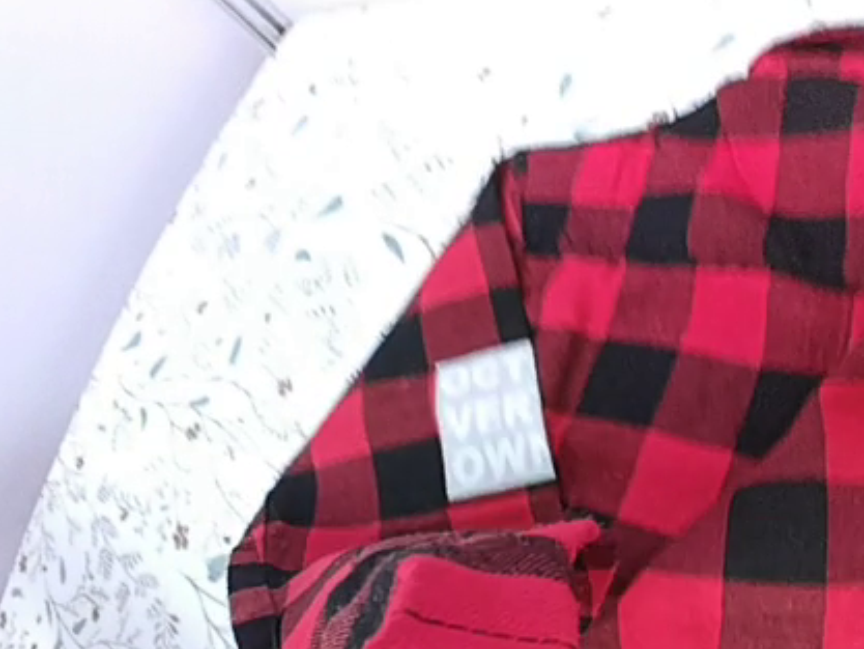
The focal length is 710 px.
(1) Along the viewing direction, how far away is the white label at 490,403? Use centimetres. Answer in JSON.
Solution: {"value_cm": 34.0}
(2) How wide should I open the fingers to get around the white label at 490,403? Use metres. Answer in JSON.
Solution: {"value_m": 0.052}
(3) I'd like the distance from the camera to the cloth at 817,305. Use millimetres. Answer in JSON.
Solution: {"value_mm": 271}
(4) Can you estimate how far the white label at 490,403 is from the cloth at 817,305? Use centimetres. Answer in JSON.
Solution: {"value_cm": 15.8}
